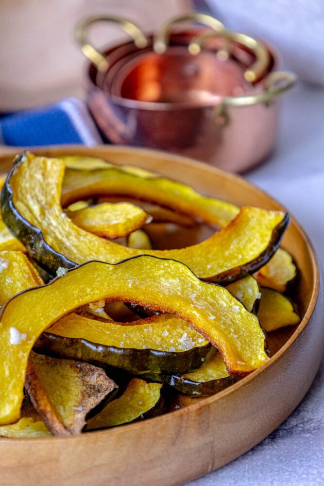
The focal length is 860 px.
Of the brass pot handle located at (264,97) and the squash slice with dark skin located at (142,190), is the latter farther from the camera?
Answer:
no
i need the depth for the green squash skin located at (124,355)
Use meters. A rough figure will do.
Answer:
0.29 m
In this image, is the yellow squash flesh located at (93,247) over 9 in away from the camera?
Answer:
yes
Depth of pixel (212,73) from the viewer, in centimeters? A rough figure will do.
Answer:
51 cm
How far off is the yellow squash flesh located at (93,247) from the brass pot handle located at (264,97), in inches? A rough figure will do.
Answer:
6 in
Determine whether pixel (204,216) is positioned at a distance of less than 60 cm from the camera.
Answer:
yes
